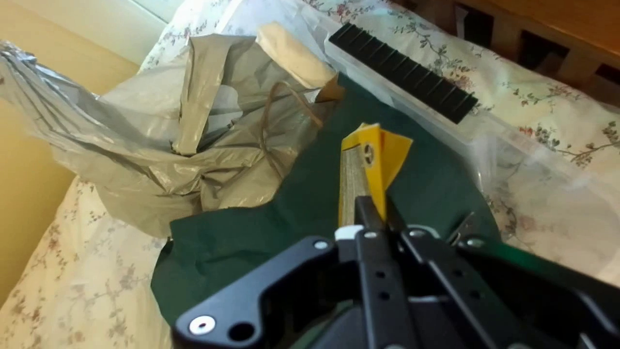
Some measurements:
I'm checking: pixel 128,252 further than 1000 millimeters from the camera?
No.

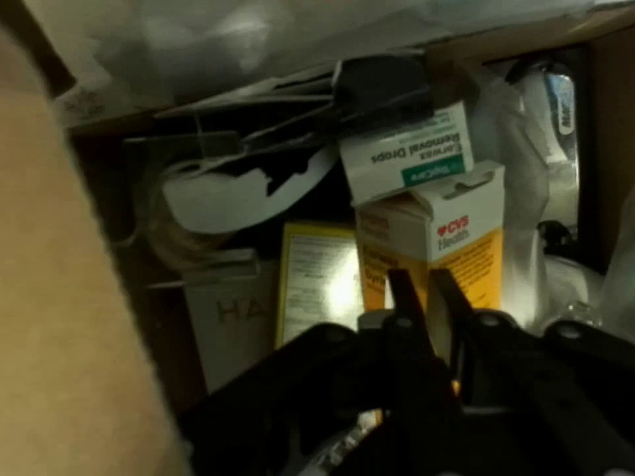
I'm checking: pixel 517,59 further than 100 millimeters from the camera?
Yes.

